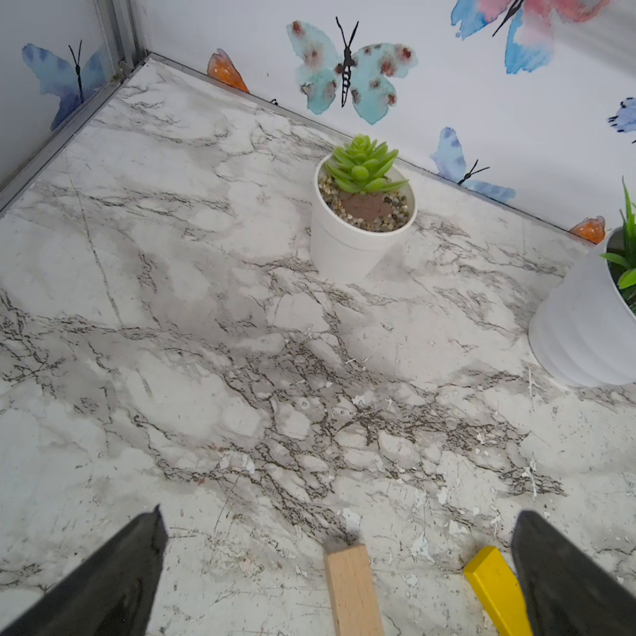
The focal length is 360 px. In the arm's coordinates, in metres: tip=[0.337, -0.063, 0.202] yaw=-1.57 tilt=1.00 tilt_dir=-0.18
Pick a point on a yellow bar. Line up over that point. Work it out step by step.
Yellow bar: at (490, 575)
Where the gripper would land: (258, 532)
Error right in the image ≈ 0.173 m
Error up in the image ≈ -0.027 m
Image right, in the arm's axes = (cos(yaw), sin(yaw)) = (cos(-1.57), sin(-1.57)) = (0.001, -1.000)
Image up, in the arm's axes = (-sin(yaw), cos(yaw)) = (1.000, 0.001)
Move = error right × image right + error up × image up = 0.173 × (0.001, -1.000) + (-0.027) × (1.000, 0.001) = (-0.027, -0.173) m
Target = tip + move = (0.337, -0.063) + (-0.027, -0.173) = (0.310, -0.236) m
Distance to move = √((-0.027)² + (-0.173)²) = 0.175 m
Lined up to begin with (within 0.02 m)? 0.175 ≥ 0.02, so no
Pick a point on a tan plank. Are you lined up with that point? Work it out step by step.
Tan plank: at (349, 571)
Where the gripper would land: (258, 532)
Error right in the image ≈ 0.062 m
Error up in the image ≈ -0.022 m
Image right, in the arm's axes = (cos(yaw), sin(yaw)) = (cos(-1.57), sin(-1.57)) = (0.001, -1.000)
Image up, in the arm's axes = (-sin(yaw), cos(yaw)) = (1.000, 0.001)
Move = error right × image right + error up × image up = 0.062 × (0.001, -1.000) + (-0.022) × (1.000, 0.001) = (-0.022, -0.062) m
Target = tip + move = (0.337, -0.063) + (-0.022, -0.062) = (0.315, -0.125) m
Distance to move = √((-0.022)² + (-0.062)²) = 0.066 m
Lined up (within 0.02 m)? 0.066 ≥ 0.02, so no
